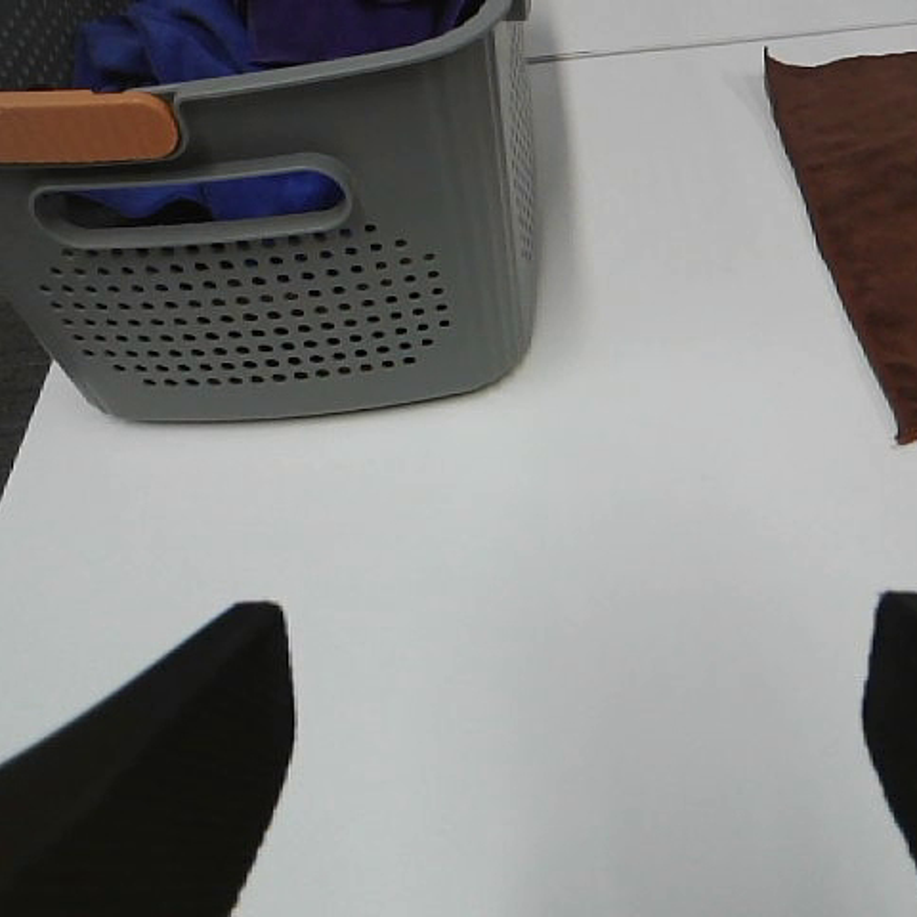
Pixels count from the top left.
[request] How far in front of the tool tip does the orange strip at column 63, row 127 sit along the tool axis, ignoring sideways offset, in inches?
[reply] 9.6 in.
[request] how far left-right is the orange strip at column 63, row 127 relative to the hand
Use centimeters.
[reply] 17.3 cm left.
